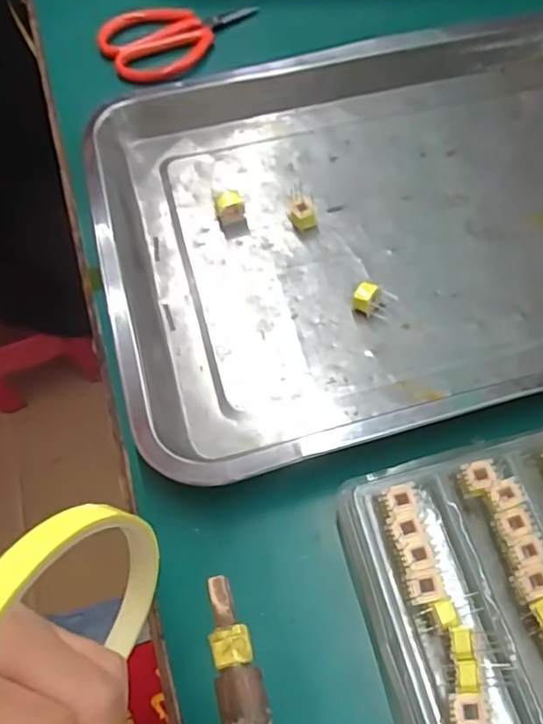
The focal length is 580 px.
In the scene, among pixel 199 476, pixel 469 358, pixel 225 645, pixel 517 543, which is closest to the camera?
pixel 225 645

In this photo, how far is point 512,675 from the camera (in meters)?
0.205

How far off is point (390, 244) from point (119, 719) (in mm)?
297

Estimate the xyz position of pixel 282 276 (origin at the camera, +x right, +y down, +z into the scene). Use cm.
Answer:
(1.0, -4.8, 36.5)

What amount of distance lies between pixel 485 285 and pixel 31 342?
90.9 centimetres

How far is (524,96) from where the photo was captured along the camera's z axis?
427 mm

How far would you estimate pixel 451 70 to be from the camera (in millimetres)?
432

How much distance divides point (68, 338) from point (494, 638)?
0.987 meters

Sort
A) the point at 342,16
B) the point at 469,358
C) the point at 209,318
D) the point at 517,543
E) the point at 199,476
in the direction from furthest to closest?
the point at 342,16
the point at 209,318
the point at 469,358
the point at 199,476
the point at 517,543

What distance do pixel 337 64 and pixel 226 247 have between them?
0.503ft

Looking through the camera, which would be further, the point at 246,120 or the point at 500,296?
the point at 246,120

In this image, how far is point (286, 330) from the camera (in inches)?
13.40

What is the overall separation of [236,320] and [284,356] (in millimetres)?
38

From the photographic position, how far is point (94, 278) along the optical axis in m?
0.383

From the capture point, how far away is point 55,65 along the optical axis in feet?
1.684

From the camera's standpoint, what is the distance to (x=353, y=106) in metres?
0.431

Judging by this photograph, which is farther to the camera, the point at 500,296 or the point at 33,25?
the point at 33,25

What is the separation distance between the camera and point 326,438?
0.271 meters

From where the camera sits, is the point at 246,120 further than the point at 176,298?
Yes

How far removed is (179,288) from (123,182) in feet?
0.298

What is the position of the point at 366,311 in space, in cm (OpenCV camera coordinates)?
(5.7, -2.7, 33.8)

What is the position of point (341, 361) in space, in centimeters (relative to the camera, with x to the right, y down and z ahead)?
(4.0, 0.2, 32.2)

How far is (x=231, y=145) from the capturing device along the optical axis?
1.404 feet
